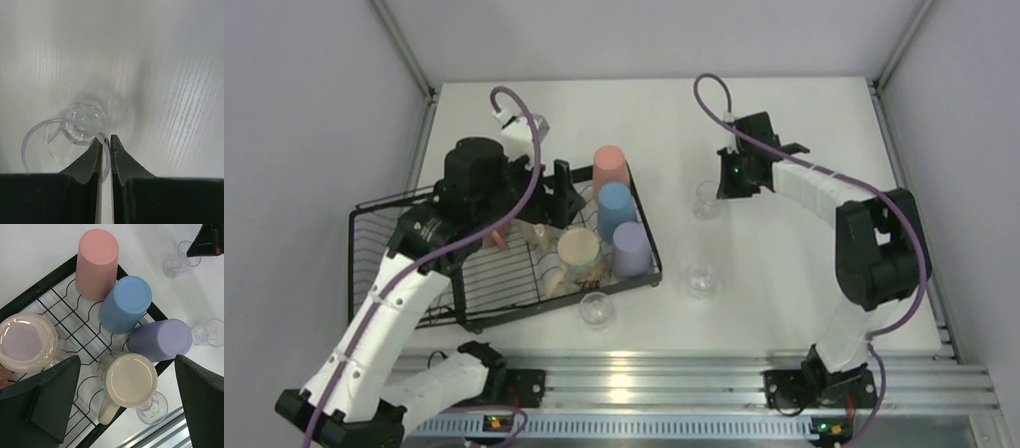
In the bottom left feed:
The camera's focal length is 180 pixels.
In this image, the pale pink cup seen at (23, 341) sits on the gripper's left.
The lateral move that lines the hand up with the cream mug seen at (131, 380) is 0.7 cm to the right.
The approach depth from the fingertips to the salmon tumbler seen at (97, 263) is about 17.7 cm.
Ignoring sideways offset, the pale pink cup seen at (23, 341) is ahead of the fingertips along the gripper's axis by 7.1 cm.
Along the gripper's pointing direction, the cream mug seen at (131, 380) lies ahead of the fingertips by 3.3 cm.
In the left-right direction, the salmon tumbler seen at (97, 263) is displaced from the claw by 4.4 cm to the left.
